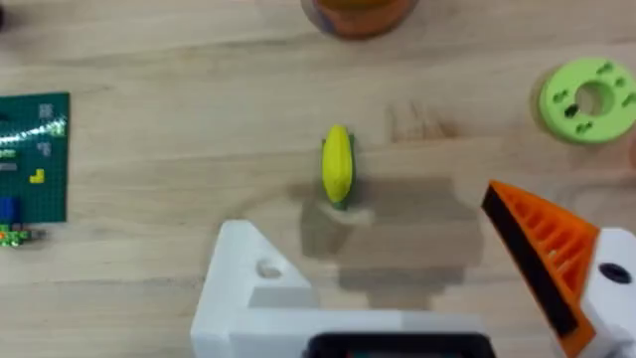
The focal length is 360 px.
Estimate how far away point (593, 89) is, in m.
0.377
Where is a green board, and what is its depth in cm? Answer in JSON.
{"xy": [34, 163], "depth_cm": 44.6}
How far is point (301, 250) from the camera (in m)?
0.402
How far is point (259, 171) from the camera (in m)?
0.416
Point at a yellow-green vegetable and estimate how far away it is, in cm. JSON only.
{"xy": [338, 163], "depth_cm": 37.5}
